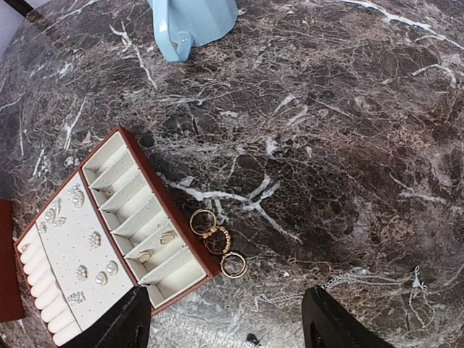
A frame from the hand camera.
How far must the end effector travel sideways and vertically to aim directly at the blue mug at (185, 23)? 0.037 m to the left / 0.127 m up
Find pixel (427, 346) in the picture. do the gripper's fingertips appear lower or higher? Higher
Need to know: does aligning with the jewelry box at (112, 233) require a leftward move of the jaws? Yes
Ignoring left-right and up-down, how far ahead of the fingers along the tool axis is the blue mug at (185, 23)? 0.177 m
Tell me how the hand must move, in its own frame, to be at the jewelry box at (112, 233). 0.096 m to the left / 0.040 m down / 0.088 m forward
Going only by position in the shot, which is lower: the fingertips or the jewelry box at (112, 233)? The fingertips
